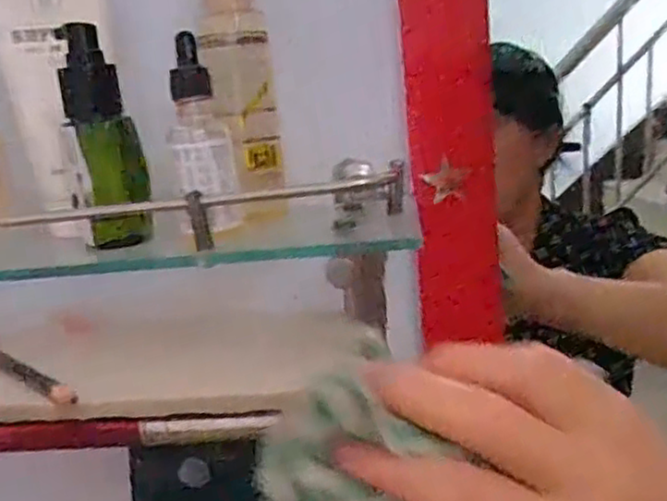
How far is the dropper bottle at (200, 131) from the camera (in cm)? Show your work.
Endpoints: (177, 33), (227, 230)
True span ≈ 10.1 cm
Span in the image = √((227 - 177)² + (230 - 33)²) = 203 px
Focal length ≈ 700 px
Distance from the camera = focal length · true span / span in the image = 700 · 10.1 / 203 = 34.8 cm
